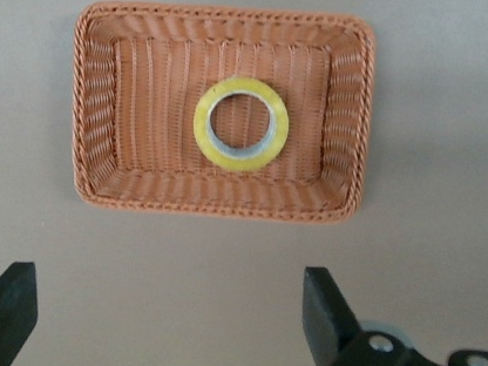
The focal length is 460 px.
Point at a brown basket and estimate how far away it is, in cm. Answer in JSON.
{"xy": [147, 59], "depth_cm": 58.3}
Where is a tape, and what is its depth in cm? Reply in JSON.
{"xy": [249, 158], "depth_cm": 54.2}
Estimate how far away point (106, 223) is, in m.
0.618
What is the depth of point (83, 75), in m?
0.539
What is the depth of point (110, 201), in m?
0.552
